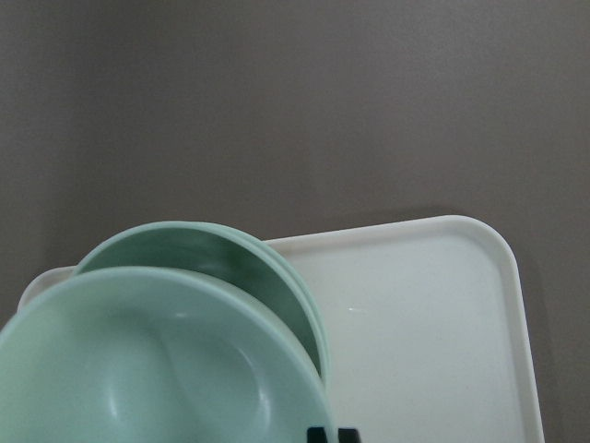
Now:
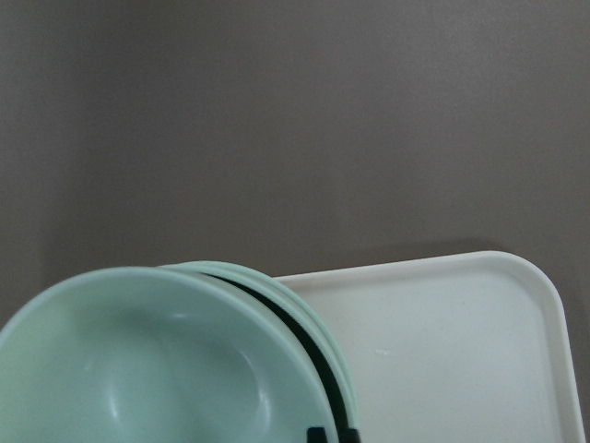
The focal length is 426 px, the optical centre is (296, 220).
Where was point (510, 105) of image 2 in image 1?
[473, 84]
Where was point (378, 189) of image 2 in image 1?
[353, 161]
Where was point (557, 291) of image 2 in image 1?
[512, 251]
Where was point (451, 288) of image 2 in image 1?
[418, 250]
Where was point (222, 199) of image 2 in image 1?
[211, 170]
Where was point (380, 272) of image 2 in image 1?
[354, 236]
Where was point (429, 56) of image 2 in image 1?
[400, 39]
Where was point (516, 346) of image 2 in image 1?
[476, 301]
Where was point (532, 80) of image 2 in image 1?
[493, 62]
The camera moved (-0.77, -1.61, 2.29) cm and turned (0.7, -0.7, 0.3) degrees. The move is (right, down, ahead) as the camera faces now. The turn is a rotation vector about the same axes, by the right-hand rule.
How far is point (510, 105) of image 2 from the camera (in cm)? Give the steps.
Same point in image 1: (473, 84)
Lens distortion: small
With the camera's turn undone = (473, 84) rotated by (-0.7, 0.7, -0.3) degrees = (478, 88)
Disparity in x = 478 - 510 = -32 px
Pixels from centre = 478 - 296 = 182 px
Depth = (focal length * move right - pixels from centre * move ahead) / disparity = (426 * (-0.77) - 182 * 2.29) / (-32) = (-328.02 - 416.78) / (-32) = -744.8 / (-32) = 23.3 cm
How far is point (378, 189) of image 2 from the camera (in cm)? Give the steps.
Same point in image 1: (353, 161)
Lens distortion: small
With the camera's turn undone = (353, 161) rotated by (-0.7, 0.7, -0.3) degrees = (358, 166)
Disparity in y = 166 - 189 = -23 px
Pixels from centre = 166 - 220 = -54 px
Depth = (focal length * move down - pixels from centre * move ahead) / disparity = (426 * (-1.61) - (-54) * 2.29) / (-23) = (-685.86 - (-123.66)) / (-23) = -562.2 / (-23) = 24.4 cm
